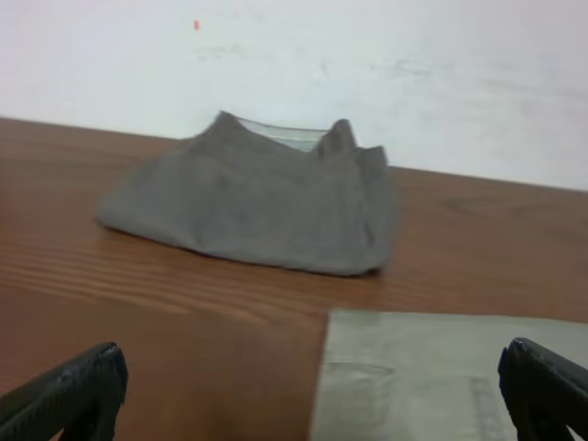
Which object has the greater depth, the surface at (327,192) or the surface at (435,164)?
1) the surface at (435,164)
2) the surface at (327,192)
1
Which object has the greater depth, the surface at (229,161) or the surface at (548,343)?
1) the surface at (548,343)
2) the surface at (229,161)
2
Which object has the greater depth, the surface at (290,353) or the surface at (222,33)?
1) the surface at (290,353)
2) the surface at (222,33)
2
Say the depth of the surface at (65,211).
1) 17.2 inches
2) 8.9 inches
1
